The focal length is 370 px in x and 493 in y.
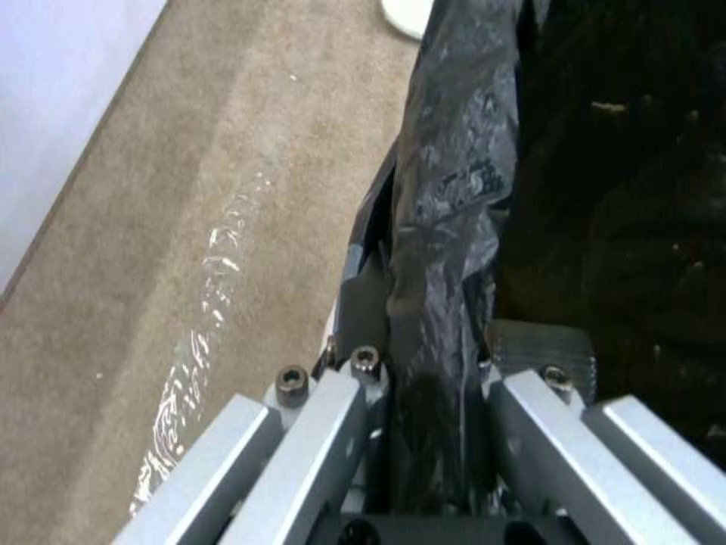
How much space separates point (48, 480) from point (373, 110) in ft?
1.876

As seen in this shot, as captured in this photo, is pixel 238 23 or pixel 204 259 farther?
pixel 238 23

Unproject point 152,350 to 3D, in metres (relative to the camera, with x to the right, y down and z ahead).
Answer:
(-0.253, 0.071, 0.443)

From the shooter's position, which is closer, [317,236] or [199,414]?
[199,414]

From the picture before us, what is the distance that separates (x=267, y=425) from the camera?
7.9 cm

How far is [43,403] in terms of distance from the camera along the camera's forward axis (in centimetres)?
40.1

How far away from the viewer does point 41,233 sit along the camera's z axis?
44.8 cm

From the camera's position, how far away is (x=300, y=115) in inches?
23.71

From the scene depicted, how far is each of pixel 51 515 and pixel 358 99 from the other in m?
0.580

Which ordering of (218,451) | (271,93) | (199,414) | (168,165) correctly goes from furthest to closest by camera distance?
(271,93)
(168,165)
(199,414)
(218,451)

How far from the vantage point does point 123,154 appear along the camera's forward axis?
1.673 ft

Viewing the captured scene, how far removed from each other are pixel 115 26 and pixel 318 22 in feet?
1.066

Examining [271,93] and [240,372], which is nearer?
[240,372]

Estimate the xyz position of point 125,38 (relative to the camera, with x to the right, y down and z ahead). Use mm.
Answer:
(-336, -248, 521)

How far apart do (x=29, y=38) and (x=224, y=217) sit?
0.238 meters

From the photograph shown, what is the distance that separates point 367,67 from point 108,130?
16.47 inches

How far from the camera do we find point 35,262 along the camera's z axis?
44.2 cm

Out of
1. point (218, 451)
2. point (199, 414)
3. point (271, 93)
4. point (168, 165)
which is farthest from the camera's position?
point (271, 93)

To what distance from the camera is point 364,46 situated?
2.251ft

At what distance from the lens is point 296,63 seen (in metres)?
0.634

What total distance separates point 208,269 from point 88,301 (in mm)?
138

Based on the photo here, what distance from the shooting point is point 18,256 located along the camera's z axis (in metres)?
0.424

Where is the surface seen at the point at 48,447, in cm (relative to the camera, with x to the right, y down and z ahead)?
(-33.4, 14.1, 39.0)
